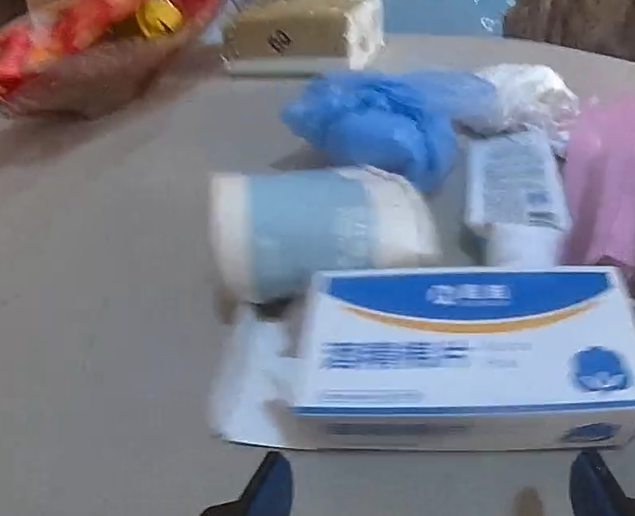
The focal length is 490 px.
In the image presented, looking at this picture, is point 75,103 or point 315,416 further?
point 75,103

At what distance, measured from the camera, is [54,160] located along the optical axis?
0.34 metres

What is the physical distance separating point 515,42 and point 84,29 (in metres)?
0.38

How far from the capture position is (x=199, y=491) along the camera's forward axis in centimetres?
13.8

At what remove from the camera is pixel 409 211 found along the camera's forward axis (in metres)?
0.17

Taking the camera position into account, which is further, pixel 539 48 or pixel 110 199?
pixel 539 48

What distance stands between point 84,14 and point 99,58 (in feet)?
0.22

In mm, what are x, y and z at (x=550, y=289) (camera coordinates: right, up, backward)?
(71, -9, -137)

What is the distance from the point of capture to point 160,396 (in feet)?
0.55

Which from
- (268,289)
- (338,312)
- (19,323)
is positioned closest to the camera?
(338,312)

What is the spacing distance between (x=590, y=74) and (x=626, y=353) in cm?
33.7

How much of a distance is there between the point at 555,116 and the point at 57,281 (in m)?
0.29

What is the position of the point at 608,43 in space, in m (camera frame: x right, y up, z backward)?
(1.135, 0.955, -1.616)

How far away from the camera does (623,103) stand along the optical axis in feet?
0.76

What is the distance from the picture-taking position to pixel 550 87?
9.64 inches

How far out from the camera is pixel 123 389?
173mm

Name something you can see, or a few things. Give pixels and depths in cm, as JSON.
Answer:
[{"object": "box", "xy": [471, 360], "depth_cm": 12.5}]

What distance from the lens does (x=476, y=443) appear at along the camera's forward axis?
5.06 inches
